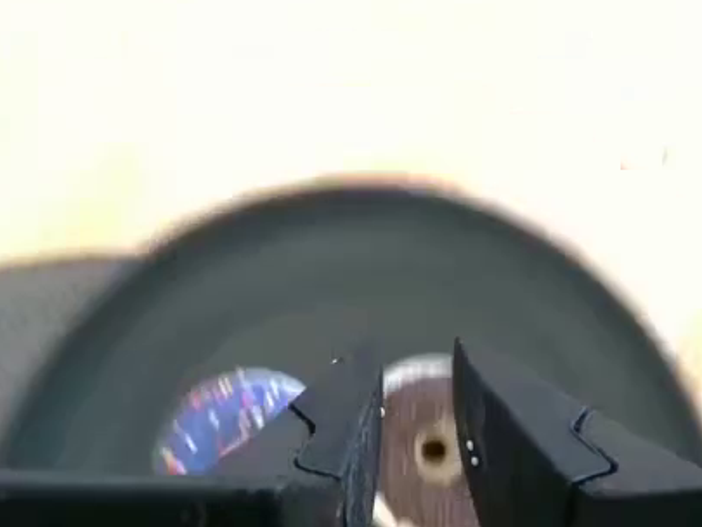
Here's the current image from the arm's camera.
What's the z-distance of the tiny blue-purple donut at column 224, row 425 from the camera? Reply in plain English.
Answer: Relative to the camera, the tiny blue-purple donut at column 224, row 425 sits at a depth of 0.16 m.
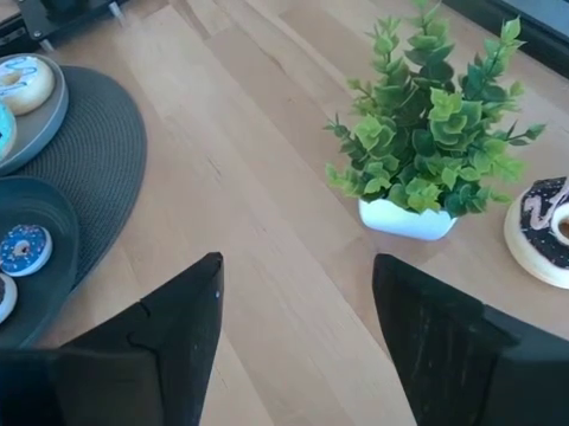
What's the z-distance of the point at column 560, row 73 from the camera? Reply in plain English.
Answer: Relative to the camera, the point at column 560, row 73 sits at a depth of 0.36 m.
